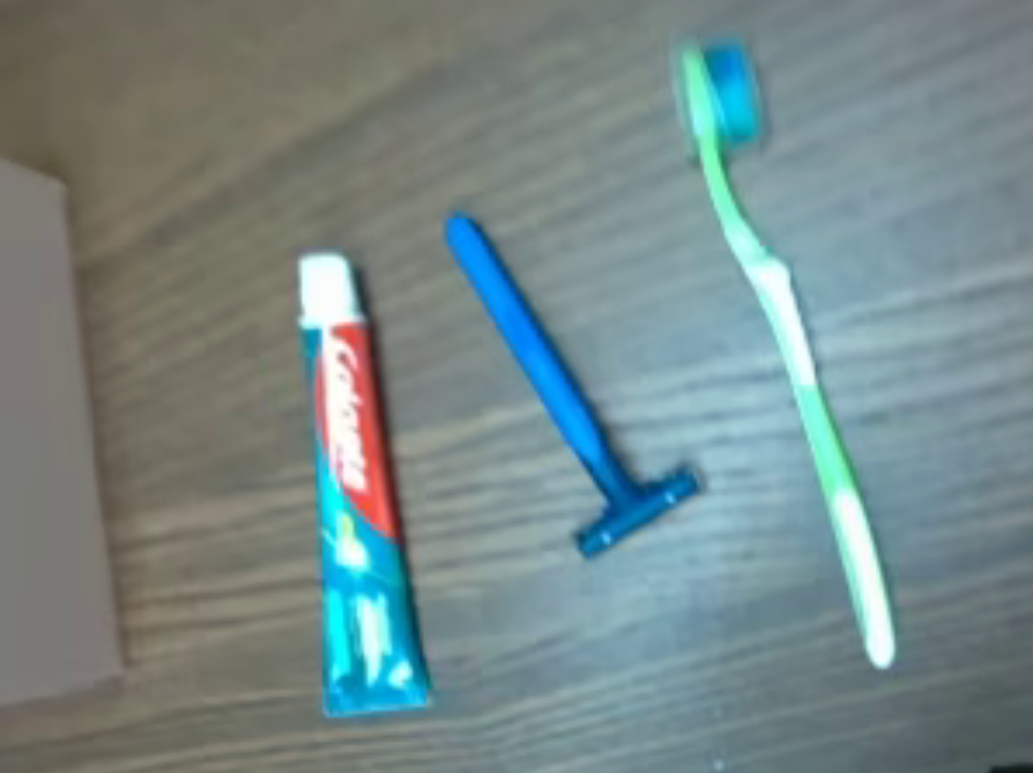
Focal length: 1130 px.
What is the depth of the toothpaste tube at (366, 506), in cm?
36.0
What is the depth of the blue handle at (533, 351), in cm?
35.7
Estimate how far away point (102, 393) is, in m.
0.416
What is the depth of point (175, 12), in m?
0.418
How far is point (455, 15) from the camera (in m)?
0.377
